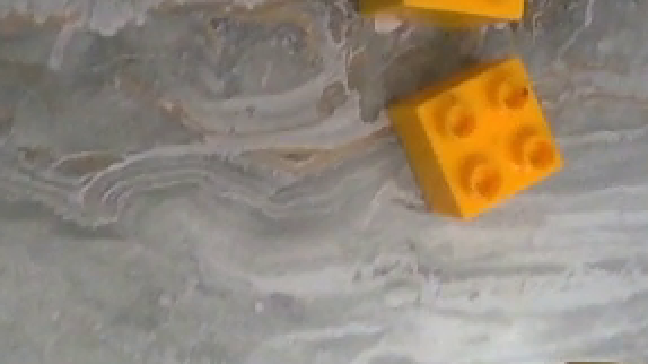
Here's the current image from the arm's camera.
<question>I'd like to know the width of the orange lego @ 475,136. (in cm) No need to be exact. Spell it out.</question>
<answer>four centimetres</answer>
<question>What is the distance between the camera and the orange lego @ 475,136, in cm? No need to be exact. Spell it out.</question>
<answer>twenty-two centimetres</answer>
